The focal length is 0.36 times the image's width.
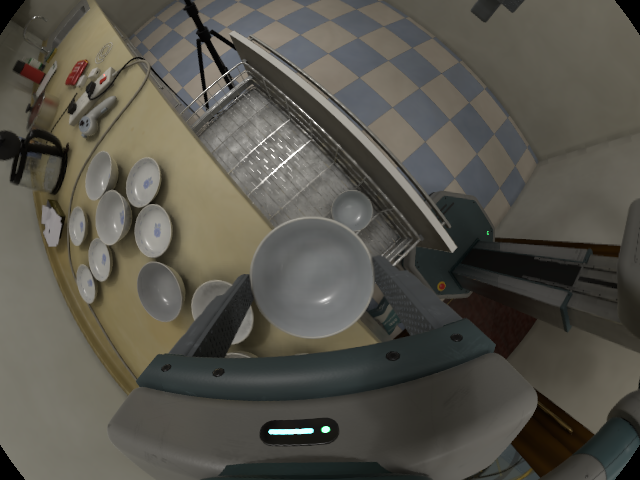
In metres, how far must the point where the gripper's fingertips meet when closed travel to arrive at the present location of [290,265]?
0.046

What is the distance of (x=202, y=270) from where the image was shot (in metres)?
0.381

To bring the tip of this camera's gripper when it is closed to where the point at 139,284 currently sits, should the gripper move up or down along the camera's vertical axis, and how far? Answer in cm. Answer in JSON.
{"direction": "down", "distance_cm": 4.9}

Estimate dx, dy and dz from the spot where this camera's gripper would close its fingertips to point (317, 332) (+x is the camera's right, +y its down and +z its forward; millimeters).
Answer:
(5, 53, 0)

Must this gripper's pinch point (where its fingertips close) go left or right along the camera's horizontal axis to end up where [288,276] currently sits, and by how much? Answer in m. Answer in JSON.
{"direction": "left", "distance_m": 0.027}

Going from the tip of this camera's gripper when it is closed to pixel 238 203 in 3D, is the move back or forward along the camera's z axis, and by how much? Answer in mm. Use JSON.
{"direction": "forward", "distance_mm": 171}

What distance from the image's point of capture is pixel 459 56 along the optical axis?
1194 millimetres

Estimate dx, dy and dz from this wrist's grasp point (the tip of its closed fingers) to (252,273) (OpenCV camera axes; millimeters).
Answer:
(-53, -5, -8)

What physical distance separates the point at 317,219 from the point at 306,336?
10.7 cm

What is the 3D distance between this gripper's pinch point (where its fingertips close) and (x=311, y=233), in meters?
0.050

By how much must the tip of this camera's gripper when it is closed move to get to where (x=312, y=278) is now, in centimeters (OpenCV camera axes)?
(-0.1, 0.7, 4.1)

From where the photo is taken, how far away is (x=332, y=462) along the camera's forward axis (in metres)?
0.029

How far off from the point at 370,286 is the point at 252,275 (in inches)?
4.20

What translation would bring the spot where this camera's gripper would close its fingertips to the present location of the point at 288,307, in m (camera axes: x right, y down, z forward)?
(-0.026, 0.036, 0.026)

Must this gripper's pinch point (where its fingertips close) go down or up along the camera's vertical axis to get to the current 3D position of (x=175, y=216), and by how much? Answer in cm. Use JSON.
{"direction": "up", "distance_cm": 7.9}

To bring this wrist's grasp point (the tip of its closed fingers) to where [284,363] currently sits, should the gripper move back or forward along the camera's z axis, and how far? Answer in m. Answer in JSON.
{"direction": "back", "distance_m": 0.137}

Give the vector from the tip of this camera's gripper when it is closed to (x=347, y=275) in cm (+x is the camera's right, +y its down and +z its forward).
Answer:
(3.6, 0.3, 3.5)

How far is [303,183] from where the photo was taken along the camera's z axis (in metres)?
0.674

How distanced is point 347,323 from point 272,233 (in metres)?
0.107

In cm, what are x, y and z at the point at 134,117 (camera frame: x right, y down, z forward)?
(-44.5, -29.4, 36.5)
